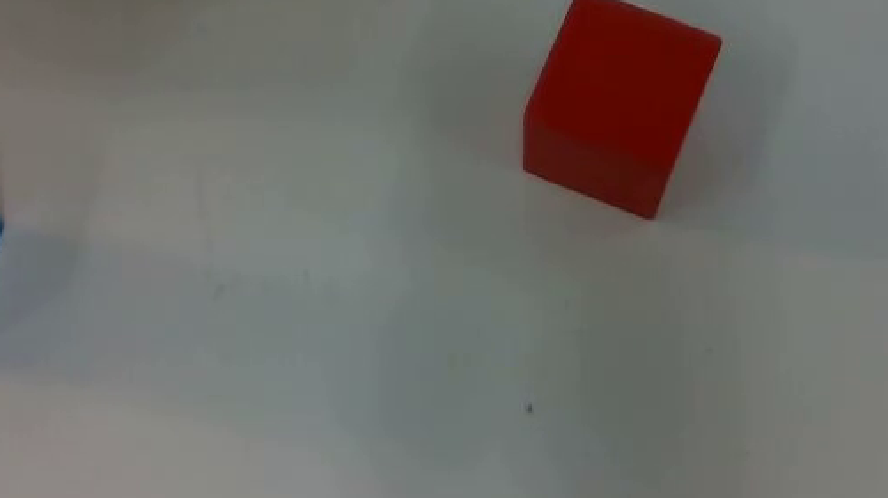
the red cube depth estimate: 331 millimeters.
